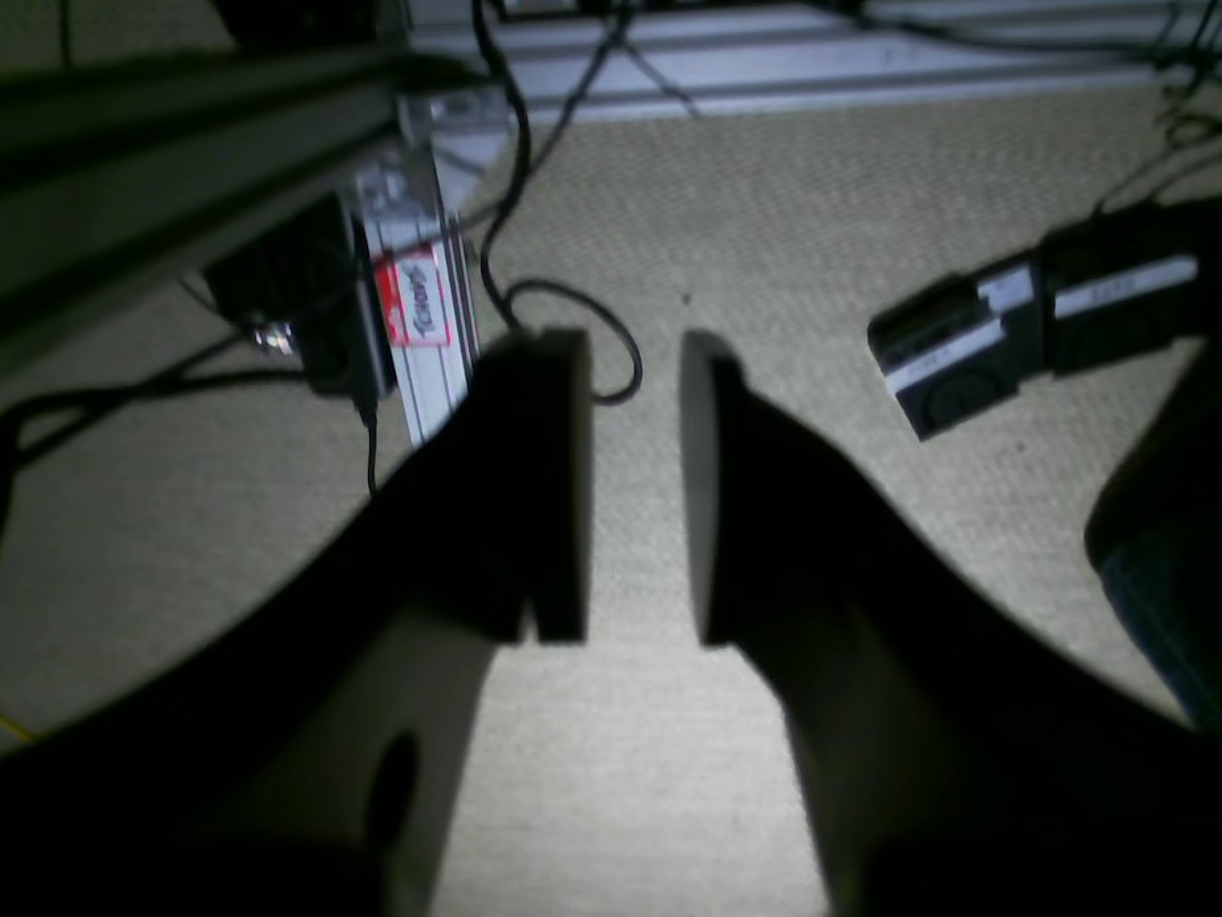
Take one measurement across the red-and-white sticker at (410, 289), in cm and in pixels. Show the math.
True size ≈ 6.8 cm
Edges: (404, 258), (422, 345)
Apparent size = √((422 − 404)² + (345 − 258)²) = 89 px
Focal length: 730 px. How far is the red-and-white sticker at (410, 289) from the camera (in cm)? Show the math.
Distance from the camera = focal length × true size ÷ apparent size = 730 × 6.8 ÷ 89 = 55.8 cm
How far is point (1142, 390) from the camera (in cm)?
67.0
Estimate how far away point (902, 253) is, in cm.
61.3
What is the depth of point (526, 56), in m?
0.49
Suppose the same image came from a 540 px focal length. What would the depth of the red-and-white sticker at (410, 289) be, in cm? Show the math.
Distance from the camera = focal length × true size ÷ apparent size = 540 × 6.8 ÷ 89 = 41.3 cm
